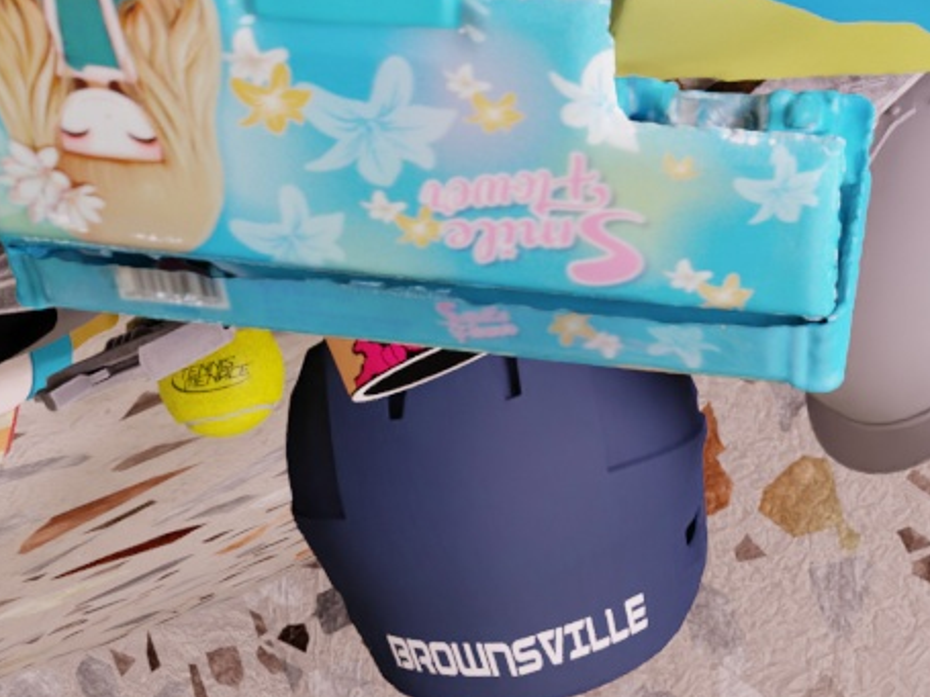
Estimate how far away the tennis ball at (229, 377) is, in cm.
96.5
